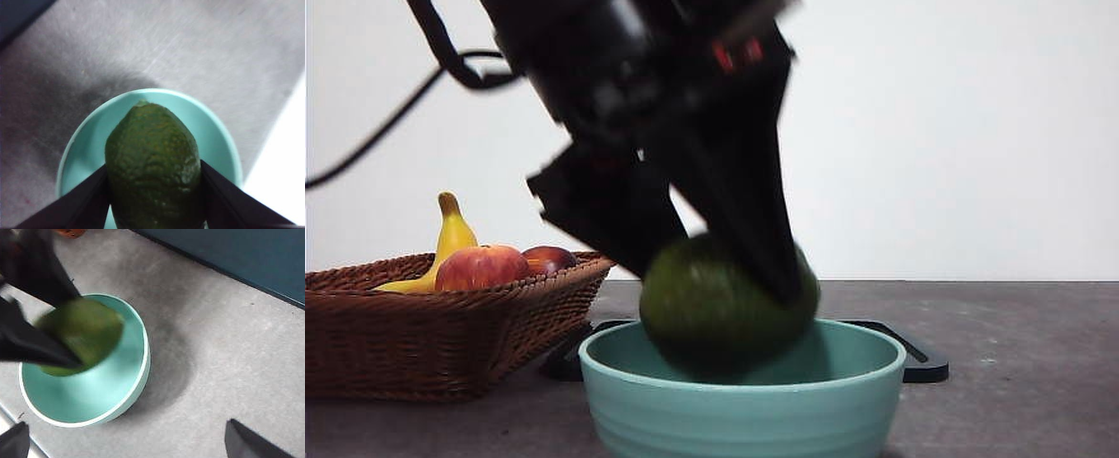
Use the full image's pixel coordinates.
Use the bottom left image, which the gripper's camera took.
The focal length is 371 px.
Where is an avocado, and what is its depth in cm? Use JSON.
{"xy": [81, 334], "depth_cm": 26.9}
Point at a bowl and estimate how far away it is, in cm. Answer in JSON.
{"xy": [104, 389], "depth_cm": 35.0}
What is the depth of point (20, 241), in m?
0.263
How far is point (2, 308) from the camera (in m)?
0.223
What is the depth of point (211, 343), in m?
0.336
